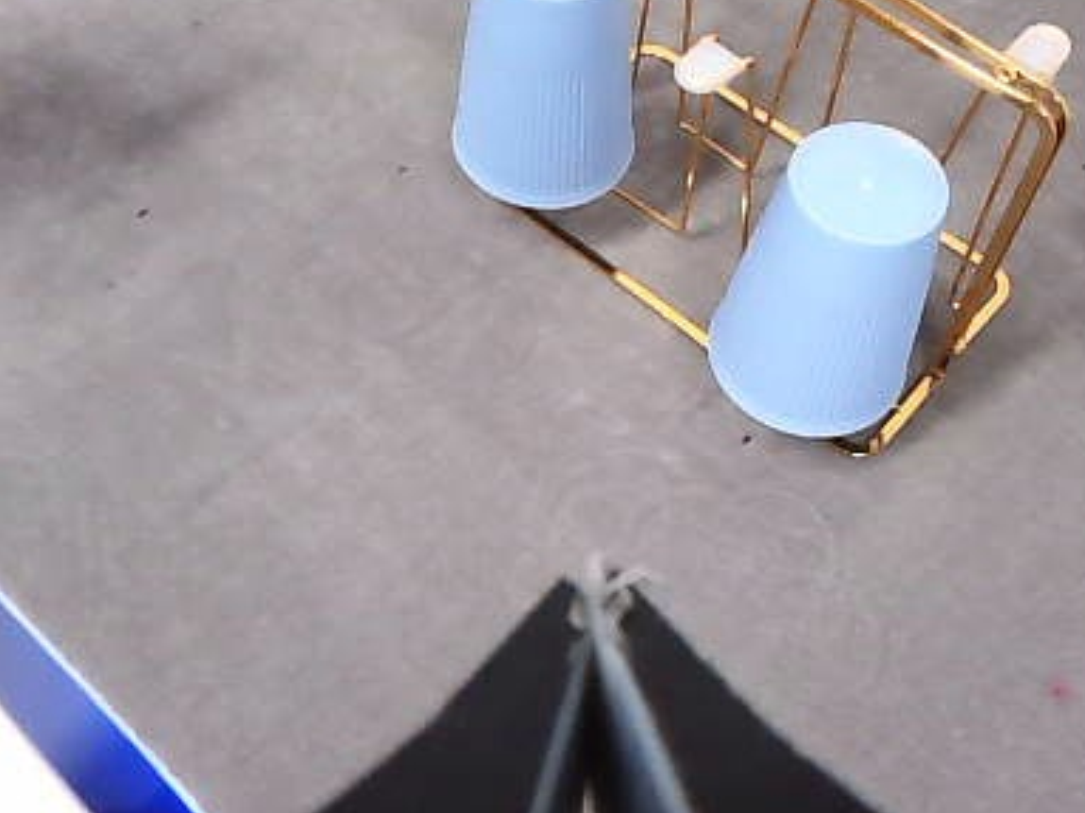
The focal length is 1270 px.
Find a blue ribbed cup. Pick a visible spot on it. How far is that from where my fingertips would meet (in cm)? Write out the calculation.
Where the fingertips would meet: pixel (605, 607), depth ≈ 13.4 cm
Blue ribbed cup: pixel (542, 131), depth ≈ 52.6 cm
Ahead = object depth - fingertip depth = 52.6 - 13.4 = 39.2 cm
Right of the fingertips ≈ -2.6 cm
Down from the fingertips ≈ -12.1 cm
Straight-line distance = sqrt(ahead^2 + right^2 + down^2) = sqrt(39.2^2 + (-2.6)^2 + (-12.1)^2) = 41.1 cm
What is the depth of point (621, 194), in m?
0.611
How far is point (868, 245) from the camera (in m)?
0.424
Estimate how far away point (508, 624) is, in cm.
50.3
